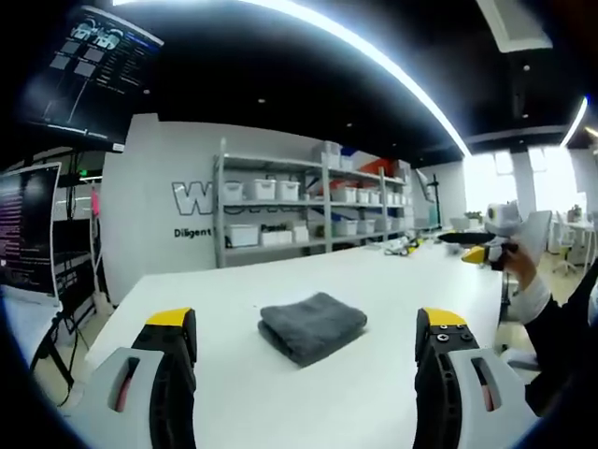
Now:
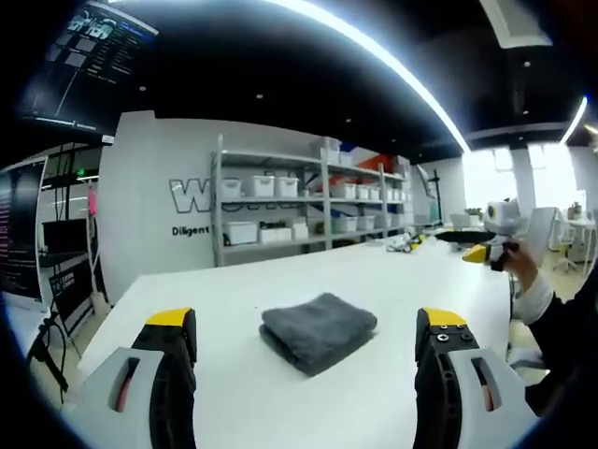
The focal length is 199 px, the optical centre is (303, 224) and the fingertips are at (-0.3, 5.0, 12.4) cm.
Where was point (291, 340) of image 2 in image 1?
[285, 334]
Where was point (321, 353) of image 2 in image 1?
[312, 346]
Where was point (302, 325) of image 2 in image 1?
[297, 321]
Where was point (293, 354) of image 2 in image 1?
[288, 347]
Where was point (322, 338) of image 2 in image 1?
[315, 332]
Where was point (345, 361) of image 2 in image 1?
[336, 354]
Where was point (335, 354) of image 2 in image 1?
[327, 348]
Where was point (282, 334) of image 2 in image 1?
[278, 328]
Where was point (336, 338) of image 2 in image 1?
[328, 333]
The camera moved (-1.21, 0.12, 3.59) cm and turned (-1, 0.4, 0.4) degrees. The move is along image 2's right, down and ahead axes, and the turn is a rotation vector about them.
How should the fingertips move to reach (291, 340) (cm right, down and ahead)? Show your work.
Match in image 1: (285, 334)
Lens distortion: too large to triangulate
Depth by eye ≈ 30.1 cm
Right of the camera ≈ -2.1 cm
Down from the camera ≈ 20.2 cm
From the fingertips = (right, down, depth) − fingertips = (-2.1, 20.2, 30.1) − (-0.3, 5.0, 12.4) = (-1.8, 15.2, 17.7) cm
Would the fingertips close on that exact spot? no
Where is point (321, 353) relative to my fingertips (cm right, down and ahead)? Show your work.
Match in image 1: (312, 346)
Lens distortion: too large to triangulate
Depth by eye ≈ 27.5 cm
Right of the camera ≈ 3.0 cm
Down from the camera ≈ 21.3 cm
From the fingertips = (right, down, depth) − fingertips = (3.0, 21.3, 27.5) − (-0.3, 5.0, 12.4) = (3.3, 16.3, 15.1) cm
Would the fingertips close on that exact spot? no
